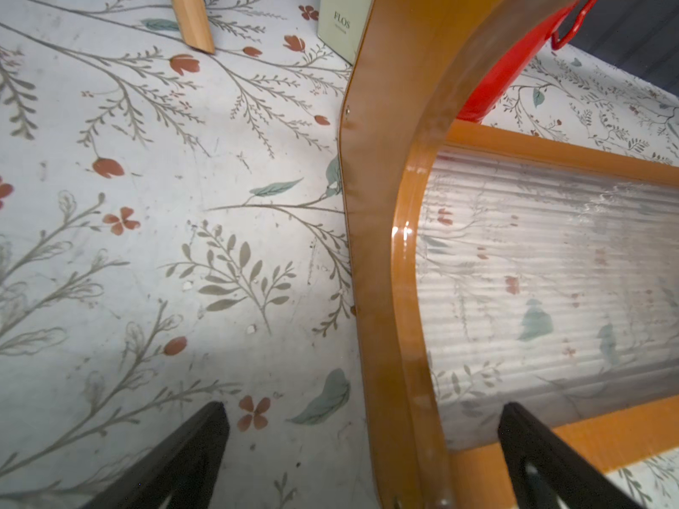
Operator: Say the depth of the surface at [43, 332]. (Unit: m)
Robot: I'd estimate 0.108 meters.
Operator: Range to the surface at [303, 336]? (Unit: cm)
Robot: About 12.8 centimeters from the camera.
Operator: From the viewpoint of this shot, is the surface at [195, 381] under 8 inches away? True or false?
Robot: true
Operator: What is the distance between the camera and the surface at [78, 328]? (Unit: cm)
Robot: That's 11.1 centimeters.
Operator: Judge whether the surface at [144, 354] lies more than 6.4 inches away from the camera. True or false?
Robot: false
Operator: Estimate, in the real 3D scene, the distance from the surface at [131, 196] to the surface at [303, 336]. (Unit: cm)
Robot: It comes to 9.5 centimeters.
